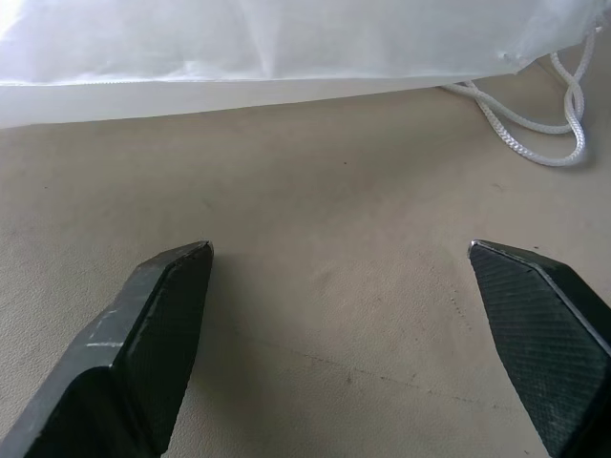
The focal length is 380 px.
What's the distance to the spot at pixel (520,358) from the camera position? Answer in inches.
Approx. 3.1in.
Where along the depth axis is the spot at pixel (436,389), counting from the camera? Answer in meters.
Approx. 0.097m.
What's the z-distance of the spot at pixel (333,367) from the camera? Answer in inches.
Approx. 3.7in.
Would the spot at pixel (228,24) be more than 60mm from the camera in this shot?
Yes.
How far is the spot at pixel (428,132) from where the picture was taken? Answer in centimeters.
Approx. 14.8cm.
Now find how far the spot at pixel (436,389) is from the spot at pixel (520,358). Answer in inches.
Approx. 1.0in.
